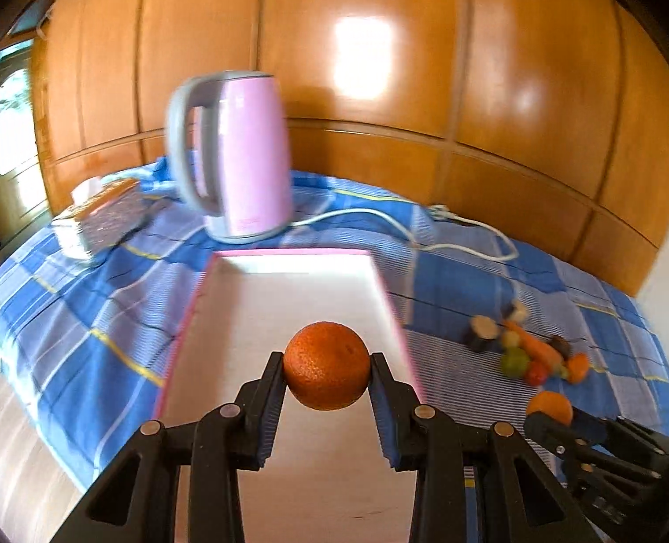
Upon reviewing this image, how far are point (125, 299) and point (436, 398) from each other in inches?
14.17

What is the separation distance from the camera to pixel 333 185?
0.509 m

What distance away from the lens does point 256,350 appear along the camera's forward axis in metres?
0.231

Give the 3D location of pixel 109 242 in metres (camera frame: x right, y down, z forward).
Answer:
(-0.383, -0.057, 0.342)

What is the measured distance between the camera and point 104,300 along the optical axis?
25.2cm

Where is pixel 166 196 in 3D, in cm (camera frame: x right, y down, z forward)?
(-37.8, -17.7, 51.2)

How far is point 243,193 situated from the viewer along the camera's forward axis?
1.099 ft

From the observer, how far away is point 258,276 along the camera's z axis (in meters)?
0.315

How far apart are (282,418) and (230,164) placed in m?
0.293

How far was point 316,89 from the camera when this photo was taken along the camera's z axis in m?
0.432

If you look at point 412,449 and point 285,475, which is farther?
point 285,475

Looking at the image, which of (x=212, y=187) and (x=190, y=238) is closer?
(x=212, y=187)

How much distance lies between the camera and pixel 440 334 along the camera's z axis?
275mm

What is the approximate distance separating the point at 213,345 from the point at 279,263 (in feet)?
0.424

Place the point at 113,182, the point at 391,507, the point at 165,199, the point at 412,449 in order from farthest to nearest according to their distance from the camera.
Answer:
the point at 165,199 > the point at 113,182 > the point at 391,507 > the point at 412,449

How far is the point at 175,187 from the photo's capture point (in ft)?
1.840

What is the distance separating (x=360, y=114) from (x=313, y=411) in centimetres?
48.4

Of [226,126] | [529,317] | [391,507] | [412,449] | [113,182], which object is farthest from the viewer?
[113,182]

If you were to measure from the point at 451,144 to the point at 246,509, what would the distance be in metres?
0.586

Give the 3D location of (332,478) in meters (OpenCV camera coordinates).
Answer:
(0.000, 0.141, 0.146)

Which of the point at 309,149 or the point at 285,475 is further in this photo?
the point at 309,149

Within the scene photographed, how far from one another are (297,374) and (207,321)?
0.181 m

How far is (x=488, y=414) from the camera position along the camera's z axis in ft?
0.636
